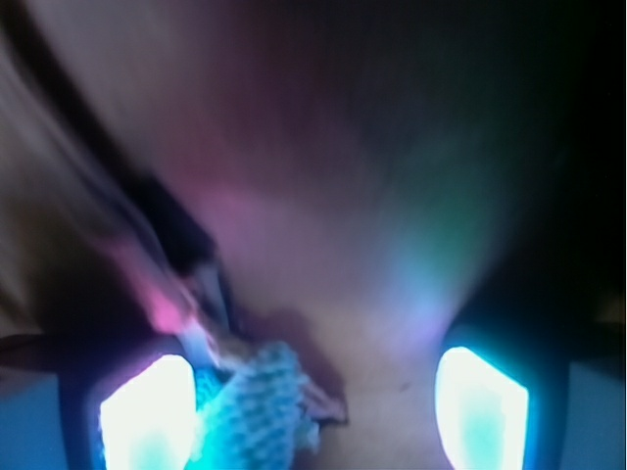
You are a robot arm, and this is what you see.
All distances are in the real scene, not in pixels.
For the log: distance between point column 299, row 222 and point column 403, row 199? Use a full sentence.

Between point column 299, row 222 and point column 403, row 199, the distance is 0.8 inches.

Is point column 234, row 222 more distant from the camera than 1 inch?

yes

Please tell me the depth of point column 299, row 222 as seen from the camera. Use a full sentence.

The distance between the lens and point column 299, row 222 is 2.5 inches.

Report the depth value at point column 230, row 220. Use a full sentence.

Measured from the camera, point column 230, row 220 is 2.5 inches away.

